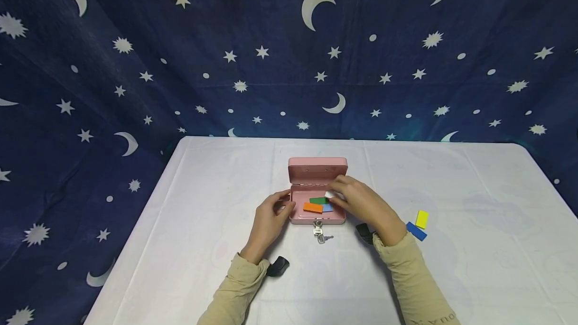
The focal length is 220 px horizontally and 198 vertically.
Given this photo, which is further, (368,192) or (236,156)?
(236,156)

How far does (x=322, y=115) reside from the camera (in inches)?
23.62

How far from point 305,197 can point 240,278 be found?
23.7 centimetres

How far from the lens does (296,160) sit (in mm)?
476

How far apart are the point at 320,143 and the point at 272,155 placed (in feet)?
0.50

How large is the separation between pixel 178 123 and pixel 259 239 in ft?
1.60

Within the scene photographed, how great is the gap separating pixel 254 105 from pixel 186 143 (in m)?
0.27

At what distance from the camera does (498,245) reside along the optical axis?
0.46m

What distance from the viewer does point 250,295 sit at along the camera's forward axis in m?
0.40

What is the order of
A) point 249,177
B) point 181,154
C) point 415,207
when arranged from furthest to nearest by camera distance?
point 181,154, point 249,177, point 415,207

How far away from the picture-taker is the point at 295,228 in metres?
0.51

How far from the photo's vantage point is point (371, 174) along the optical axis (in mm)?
586

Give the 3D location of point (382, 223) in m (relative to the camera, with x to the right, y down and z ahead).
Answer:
(0.161, 0.116, 0.377)

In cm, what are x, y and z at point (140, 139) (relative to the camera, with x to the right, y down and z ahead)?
(-38.9, -6.8, 58.8)

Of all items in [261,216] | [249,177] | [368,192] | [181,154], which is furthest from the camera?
[181,154]

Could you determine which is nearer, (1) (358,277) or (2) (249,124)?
(1) (358,277)

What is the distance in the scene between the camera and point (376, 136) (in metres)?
0.65

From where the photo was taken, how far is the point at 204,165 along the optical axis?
24.66 inches

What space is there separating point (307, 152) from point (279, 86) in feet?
0.70

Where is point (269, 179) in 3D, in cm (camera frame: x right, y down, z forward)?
(-5.2, 5.1, 58.9)

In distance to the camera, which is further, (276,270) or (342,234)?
(342,234)

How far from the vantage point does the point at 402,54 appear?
46.2cm

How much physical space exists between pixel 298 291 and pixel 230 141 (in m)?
0.47
